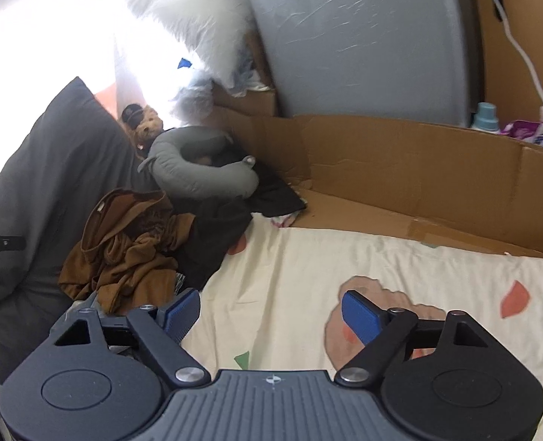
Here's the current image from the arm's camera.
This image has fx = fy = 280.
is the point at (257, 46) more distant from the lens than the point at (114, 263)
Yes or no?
Yes

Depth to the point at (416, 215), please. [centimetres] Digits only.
58.1

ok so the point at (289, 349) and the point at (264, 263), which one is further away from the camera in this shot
point at (264, 263)

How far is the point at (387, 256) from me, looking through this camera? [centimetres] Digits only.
49.8

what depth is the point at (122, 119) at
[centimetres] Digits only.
67.8

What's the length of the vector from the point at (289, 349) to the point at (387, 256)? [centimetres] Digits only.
24.8

